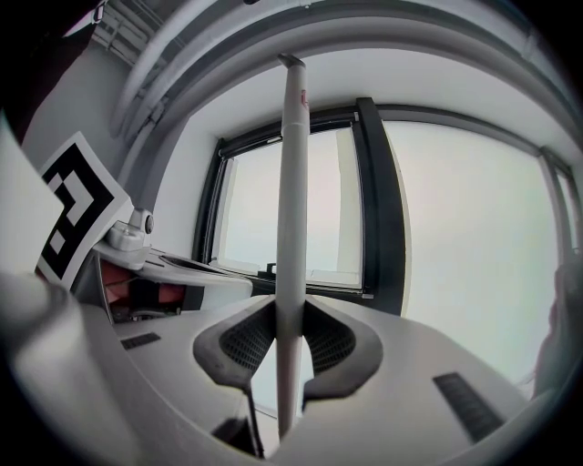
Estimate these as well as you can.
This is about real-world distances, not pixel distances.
Any idea how far the spot at (x=166, y=228) is from the spot at (x=290, y=314)? No need to be exact. Don't use digits.
seventy-six centimetres
I need the actual distance from the spot at (x=240, y=265) to the spot at (x=231, y=216), not the on-screen one. No need to be exact. Don't use digits.
twenty-nine centimetres
Is the spot at (x=270, y=208) out past 100 centimetres from the camera? Answer yes or no.
no
How far apart are the spot at (x=264, y=344) and the spot at (x=406, y=197) in real space, point to point? No need to be exact. Don't use digits.
sixty-two centimetres
Now determine: the spot at (x=264, y=344) or the spot at (x=406, y=197), which is farther from the camera?
the spot at (x=406, y=197)
Which object has the greater depth, the spot at (x=166, y=228) or the spot at (x=231, y=216)?
the spot at (x=231, y=216)
Looking at this photo, what's the depth of the spot at (x=240, y=265)? No need to be exact. Don't use digits.
sixty-eight centimetres
Depth estimate for the spot at (x=290, y=314), please. No need to be exact. Don't use digits.
nine centimetres
